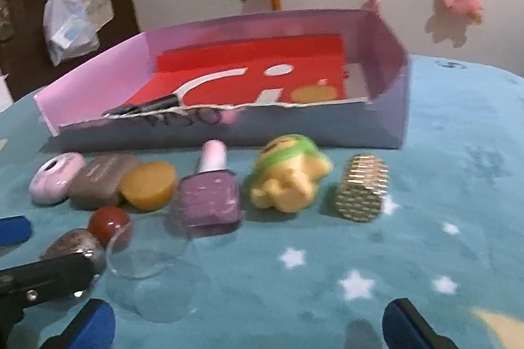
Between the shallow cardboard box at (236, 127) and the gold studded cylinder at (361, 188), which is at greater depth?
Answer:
the shallow cardboard box
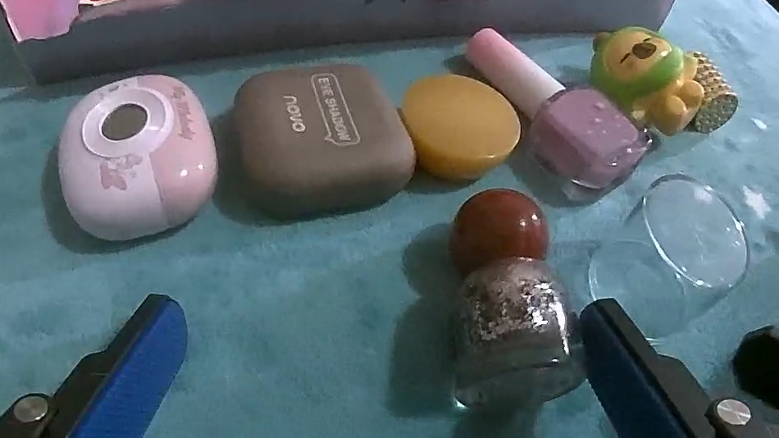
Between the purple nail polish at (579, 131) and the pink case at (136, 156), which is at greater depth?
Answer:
the purple nail polish
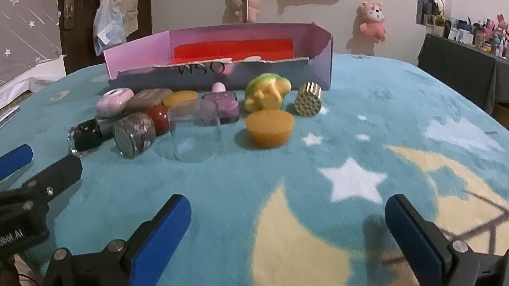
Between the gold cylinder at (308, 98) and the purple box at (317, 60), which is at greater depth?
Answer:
the purple box
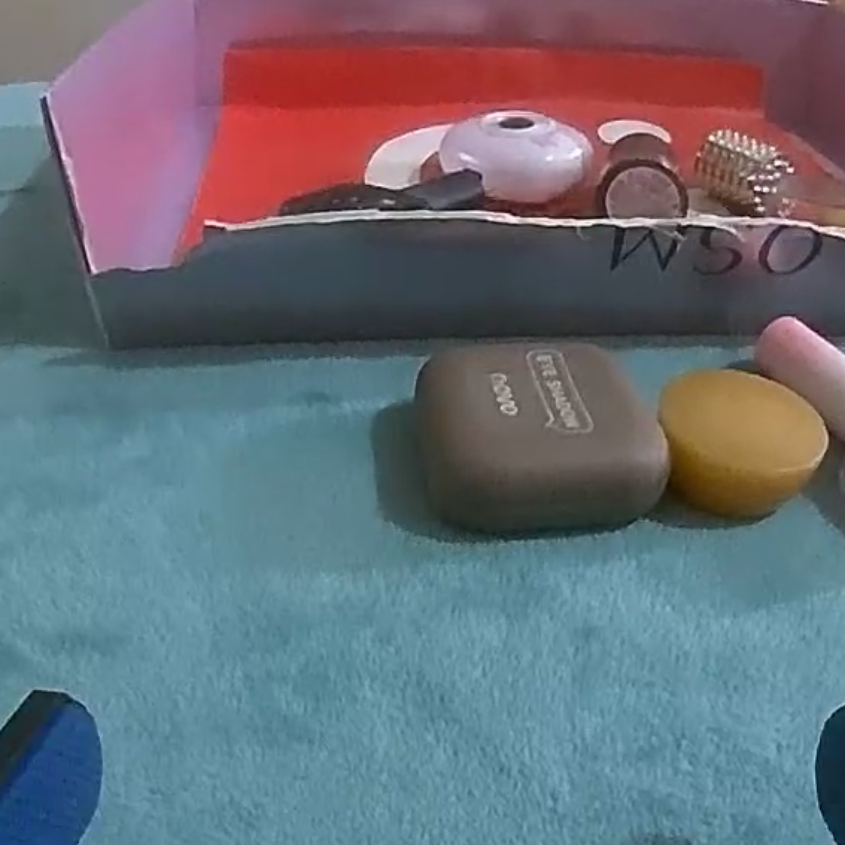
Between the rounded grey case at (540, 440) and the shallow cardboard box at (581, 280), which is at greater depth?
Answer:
the shallow cardboard box
